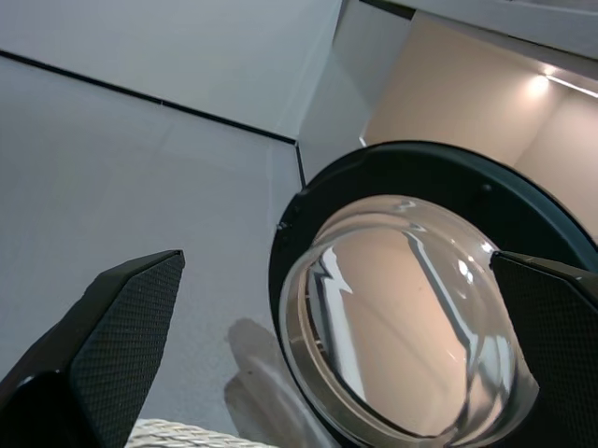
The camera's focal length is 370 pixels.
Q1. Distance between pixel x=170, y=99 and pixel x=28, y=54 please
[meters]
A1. ~0.550 metres

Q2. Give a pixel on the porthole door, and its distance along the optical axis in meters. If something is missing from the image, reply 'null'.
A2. x=411, y=317, 0.351 metres

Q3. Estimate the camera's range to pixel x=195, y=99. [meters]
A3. 1.632 metres.

